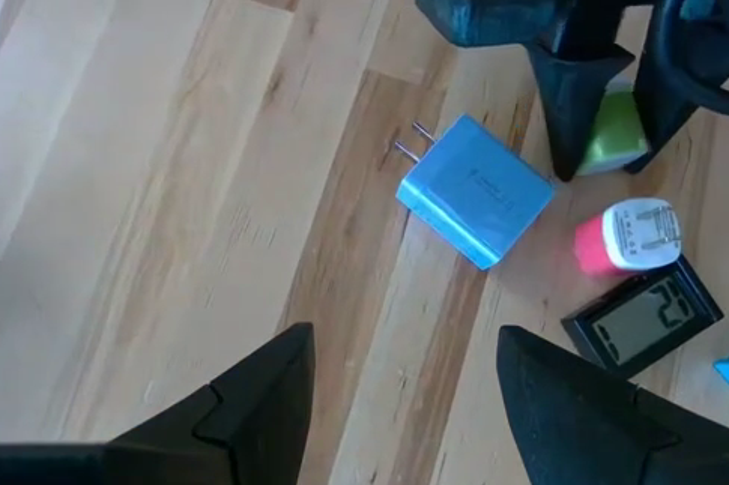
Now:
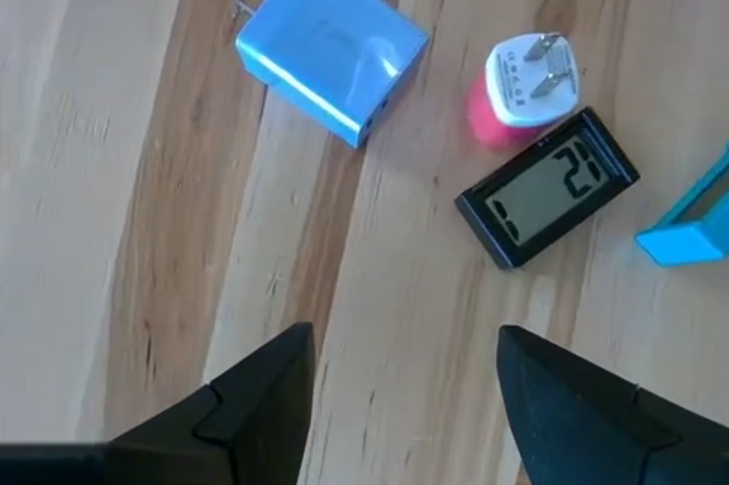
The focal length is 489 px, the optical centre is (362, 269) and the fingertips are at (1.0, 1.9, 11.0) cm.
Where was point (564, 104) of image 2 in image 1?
[669, 255]
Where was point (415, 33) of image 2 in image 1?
[548, 189]
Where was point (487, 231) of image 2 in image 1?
[594, 351]
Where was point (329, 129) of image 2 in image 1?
[462, 254]
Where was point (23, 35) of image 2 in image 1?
[212, 154]
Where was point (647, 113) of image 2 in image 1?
[724, 260]
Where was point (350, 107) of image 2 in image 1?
[489, 239]
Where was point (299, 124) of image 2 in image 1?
[433, 246]
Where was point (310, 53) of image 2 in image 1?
[461, 194]
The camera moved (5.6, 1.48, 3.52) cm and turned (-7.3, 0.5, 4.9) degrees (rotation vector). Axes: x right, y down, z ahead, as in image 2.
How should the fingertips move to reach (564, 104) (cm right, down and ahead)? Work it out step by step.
Same point in image 1: (669, 255)
Lens distortion: small
Corrected for the turn = (669, 255) rotated by (7.3, -0.5, -4.9) degrees = (663, 166)
Disparity in x = 663 − 564 = 99 px
Pixels from centre = 663 − 362 = 301 px
Depth = (focal length × move right − pixels from centre × move ahead) / disparity = (489 × 5.6 − 301 × 3.52) / 99 = (2738.4 − 1059.52) / 99 = 1678.88 / 99 = 17.0 cm
Right of the camera = (x − centre x) × depth / focal length = (564 − 362) × 17.0 / 489 = 7.0 cm
Down from the camera = (y − centre y) × depth / focal length = (104 − 269) × 17.0 / 489 = -5.7 cm
From the fingertips = (right, down, depth) − fingertips = (7.0, -5.7, 17.0) − (1.0, 1.9, 11.0) = (6.0, -7.6, 6.0) cm
Between the fingers? no
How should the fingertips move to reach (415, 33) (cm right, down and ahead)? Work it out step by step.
Same point in image 1: (548, 189)
Lens distortion: small
Corrected for the turn = (548, 189) rotated by (7.3, -0.5, -4.9) degrees = (539, 108)
Disparity in x = 539 − 415 = 124 px
Pixels from centre = 539 − 362 = 177 px
Depth = (focal length × move right − pixels from centre × move ahead) / disparity = (489 × 5.6 − 177 × 3.52) / 124 = (2738.4 − 623.04) / 124 = 2115.36 / 124 = 17.1 cm
Right of the camera = (x − centre x) × depth / focal length = (415 − 362) × 17.1 / 489 = 1.9 cm
Down from the camera = (y − centre y) × depth / focal length = (33 − 269) × 17.1 / 489 = -8.3 cm
From the fingertips = (right, down, depth) − fingertips = (1.9, -8.3, 17.1) − (1.0, 1.9, 11.0) = (0.9, -10.2, 6.1) cm
Between the fingers? no
